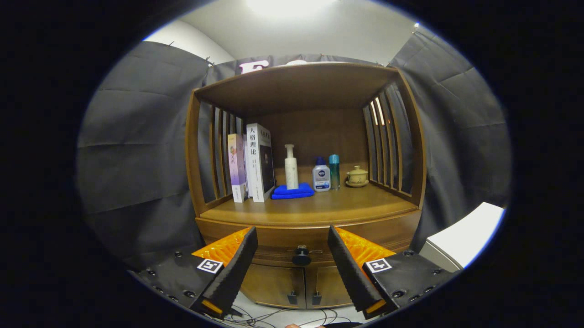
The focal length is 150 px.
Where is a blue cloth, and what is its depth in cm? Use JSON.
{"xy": [283, 192], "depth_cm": 45.8}
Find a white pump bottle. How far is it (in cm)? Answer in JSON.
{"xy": [290, 167], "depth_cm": 51.6}
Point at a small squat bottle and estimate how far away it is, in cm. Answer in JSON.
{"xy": [321, 172], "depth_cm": 50.0}
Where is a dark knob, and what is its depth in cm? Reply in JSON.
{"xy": [301, 260], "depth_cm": 22.8}
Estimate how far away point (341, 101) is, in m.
0.48
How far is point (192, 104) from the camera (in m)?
0.29
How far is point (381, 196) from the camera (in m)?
0.37
